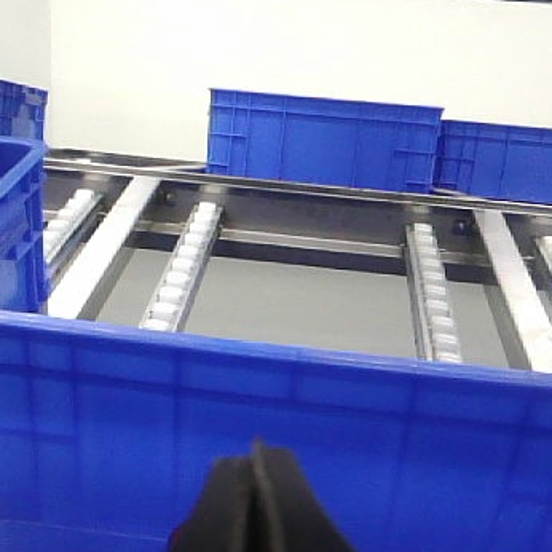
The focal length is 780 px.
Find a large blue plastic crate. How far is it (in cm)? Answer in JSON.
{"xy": [262, 136], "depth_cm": 139.0}
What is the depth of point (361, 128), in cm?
137.0
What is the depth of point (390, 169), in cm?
138.9
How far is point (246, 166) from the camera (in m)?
1.411
